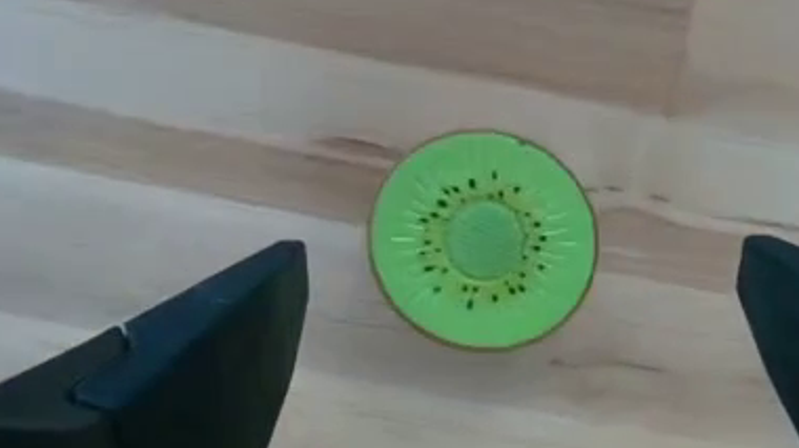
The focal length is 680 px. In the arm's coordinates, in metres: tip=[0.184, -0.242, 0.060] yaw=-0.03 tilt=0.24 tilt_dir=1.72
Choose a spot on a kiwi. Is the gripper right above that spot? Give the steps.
Kiwi: at (484, 238)
Spot straight below the gripper: (528, 208)
Error right in the image ≈ -0.009 m
Error up in the image ≈ -0.006 m
Image right, in the arm's axes = (cos(yaw), sin(yaw)) = (cos(-0.03), sin(-0.03)) = (1.000, -0.030)
Image up, in the arm's axes = (-sin(yaw), cos(yaw)) = (0.030, 1.000)
Move = error right * image right + error up * image up = -0.009 * (1.000, -0.030) + (-0.006) * (0.030, 1.000) = (-0.009, -0.006) m
Target = tip + move = (0.184, -0.242) + (-0.009, -0.006) = (0.175, -0.248) m
Distance to move = sqrt((-0.009)^2 + (-0.006)^2) = 0.011 m
Lined up (within 0.02 m)? 0.011 < 0.02, so yes
